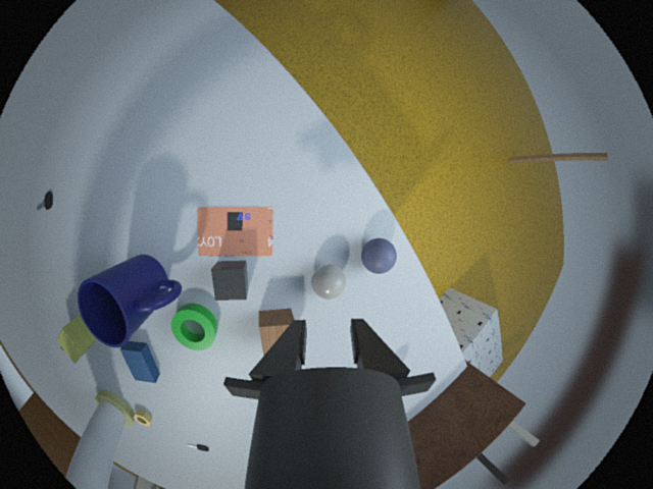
Query: Length of the straight line joining the card at [235, 230] and the block at [273, 325]?
(A) 6.0 centimeters
(B) 10.9 centimeters
Result: (B)
Query: Let me check the distance from the mug at [127, 291] to the ball at [329, 281].
(A) 19.5 centimeters
(B) 63.9 centimeters
(C) 115.7 centimeters
(D) 35.3 centimeters
Result: (A)
Query: how far between the spot at pixel [428, 33] and the spot at pixel [378, 168]
(A) 158.6 centimeters
(B) 567.6 centimeters
(C) 242.6 centimeters
(D) 371.1 centimeters
Result: (A)
Query: depth from camera for the mug at [127, 291]
(A) 12.5 centimeters
(B) 19.1 centimeters
Result: (A)
Query: Distance of the ball at [329, 281] from the lens?
(A) 22.1 centimeters
(B) 13.3 centimeters
Result: (A)
Query: is the card at [235, 230] behind the spot at pixel [468, 124] depth-wise
(A) No
(B) Yes
Result: (A)
